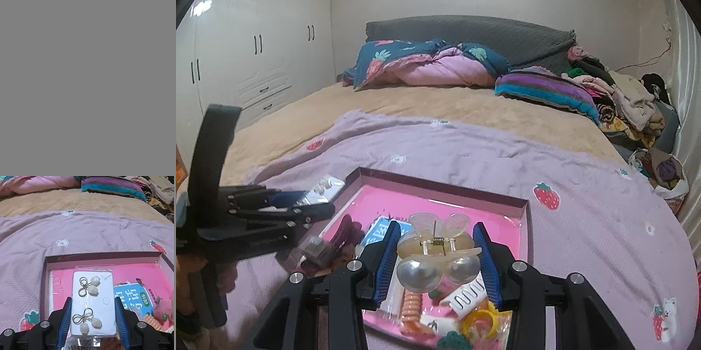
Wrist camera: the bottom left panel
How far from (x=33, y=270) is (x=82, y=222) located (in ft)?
0.86

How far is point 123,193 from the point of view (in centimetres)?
94.3

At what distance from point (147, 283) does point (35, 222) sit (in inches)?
15.82

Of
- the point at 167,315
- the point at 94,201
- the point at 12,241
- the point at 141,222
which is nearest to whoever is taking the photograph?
the point at 167,315

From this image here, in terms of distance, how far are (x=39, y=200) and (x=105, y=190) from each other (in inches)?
21.30

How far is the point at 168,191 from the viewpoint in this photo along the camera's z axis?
47.81 inches

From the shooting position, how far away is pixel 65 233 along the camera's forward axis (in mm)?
366

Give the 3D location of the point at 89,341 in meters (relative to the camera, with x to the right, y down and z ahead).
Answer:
(0.001, 0.072, 0.099)

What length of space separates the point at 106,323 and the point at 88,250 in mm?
237

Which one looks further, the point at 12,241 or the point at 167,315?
the point at 12,241

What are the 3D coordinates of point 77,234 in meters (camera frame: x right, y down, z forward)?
(-0.030, -0.085, 0.370)

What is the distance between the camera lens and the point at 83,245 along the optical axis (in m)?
0.33

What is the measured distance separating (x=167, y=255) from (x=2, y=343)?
44.1cm

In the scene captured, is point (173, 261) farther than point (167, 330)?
Yes

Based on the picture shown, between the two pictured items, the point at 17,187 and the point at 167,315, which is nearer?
the point at 167,315

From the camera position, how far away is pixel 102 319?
0.10m

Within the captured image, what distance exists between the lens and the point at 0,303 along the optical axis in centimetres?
18.4

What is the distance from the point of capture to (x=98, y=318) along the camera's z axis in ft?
0.33

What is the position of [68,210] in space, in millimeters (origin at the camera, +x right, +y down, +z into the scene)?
(-90, -252, 558)

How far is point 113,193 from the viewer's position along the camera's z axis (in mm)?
951

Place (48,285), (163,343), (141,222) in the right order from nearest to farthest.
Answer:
(163,343) < (48,285) < (141,222)

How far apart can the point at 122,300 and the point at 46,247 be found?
0.22 meters

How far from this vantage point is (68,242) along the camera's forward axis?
0.34 m
